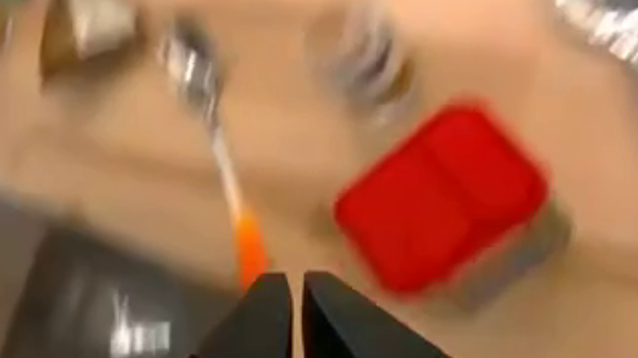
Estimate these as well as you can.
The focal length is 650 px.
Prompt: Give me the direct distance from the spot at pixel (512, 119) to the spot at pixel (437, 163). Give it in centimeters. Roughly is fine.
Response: Approximately 9 cm

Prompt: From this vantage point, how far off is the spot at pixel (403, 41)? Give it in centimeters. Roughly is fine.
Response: Approximately 34 cm

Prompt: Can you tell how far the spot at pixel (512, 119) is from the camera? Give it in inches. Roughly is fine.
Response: Approximately 12 in

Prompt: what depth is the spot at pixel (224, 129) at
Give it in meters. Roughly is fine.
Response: Approximately 0.37 m

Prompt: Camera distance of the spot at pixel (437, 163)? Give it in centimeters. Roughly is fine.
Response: Approximately 23 cm

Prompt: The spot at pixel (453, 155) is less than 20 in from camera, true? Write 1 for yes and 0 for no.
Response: 1

